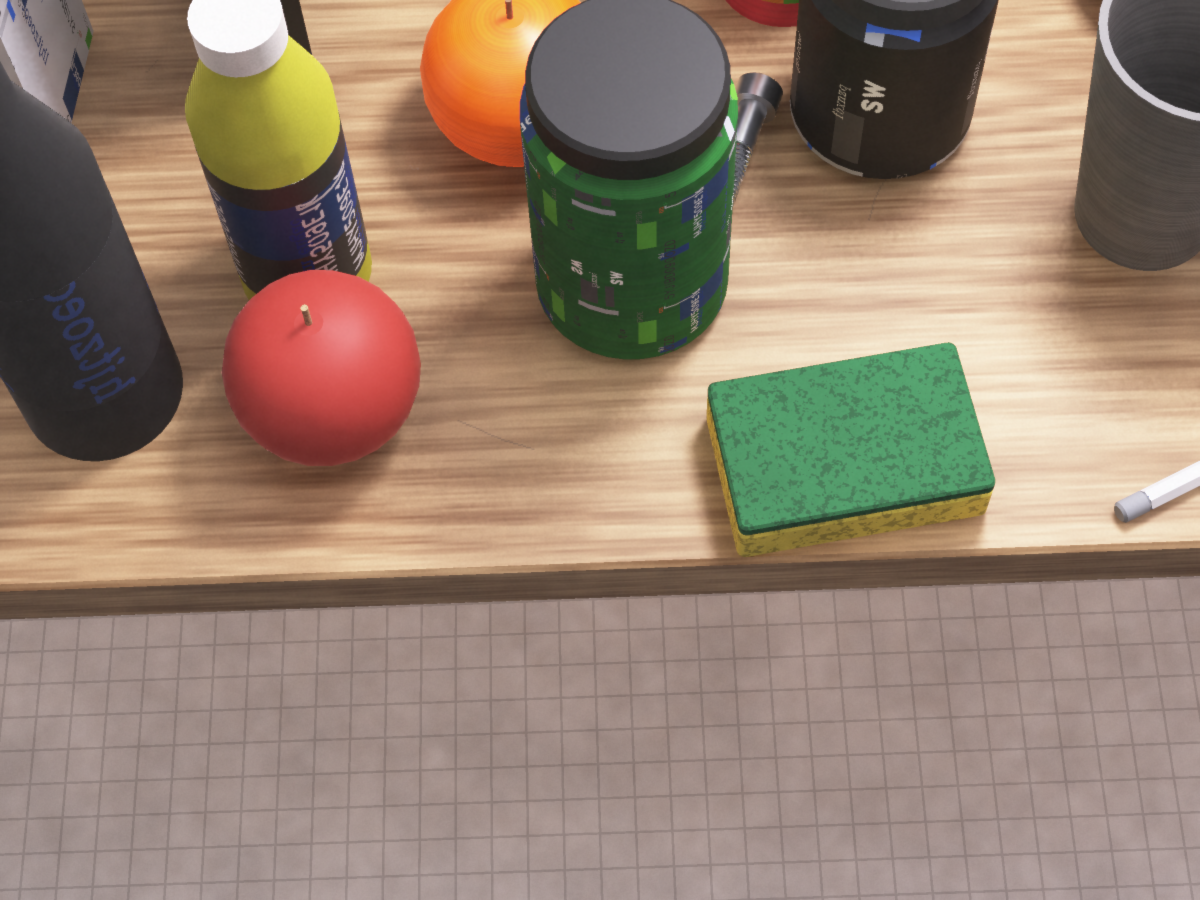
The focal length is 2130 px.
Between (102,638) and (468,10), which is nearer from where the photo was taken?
(468,10)

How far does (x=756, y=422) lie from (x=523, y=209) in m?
0.14

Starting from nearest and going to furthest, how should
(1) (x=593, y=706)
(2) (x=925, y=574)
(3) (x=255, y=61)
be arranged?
(3) (x=255, y=61) → (2) (x=925, y=574) → (1) (x=593, y=706)

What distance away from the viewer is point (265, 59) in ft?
2.23

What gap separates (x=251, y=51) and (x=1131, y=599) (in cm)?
91.5

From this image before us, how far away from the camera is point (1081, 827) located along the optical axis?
53.53 inches

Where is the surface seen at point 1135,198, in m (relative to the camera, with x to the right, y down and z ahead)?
(0.191, -0.090, 0.762)

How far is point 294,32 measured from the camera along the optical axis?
0.82m

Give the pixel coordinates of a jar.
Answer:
[629, 174]

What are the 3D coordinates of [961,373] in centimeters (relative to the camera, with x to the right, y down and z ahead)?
(12.9, -2.7, 76.1)

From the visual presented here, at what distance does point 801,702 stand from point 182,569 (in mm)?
709

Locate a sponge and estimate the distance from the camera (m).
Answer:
(848,449), 0.749 m

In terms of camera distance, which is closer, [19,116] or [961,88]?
[19,116]

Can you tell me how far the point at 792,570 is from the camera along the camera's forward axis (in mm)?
766

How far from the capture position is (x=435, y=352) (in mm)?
800

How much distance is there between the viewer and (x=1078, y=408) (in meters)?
0.78

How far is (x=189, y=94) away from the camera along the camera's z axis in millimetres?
714

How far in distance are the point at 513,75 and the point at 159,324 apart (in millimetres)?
157

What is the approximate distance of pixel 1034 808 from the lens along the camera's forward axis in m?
1.37
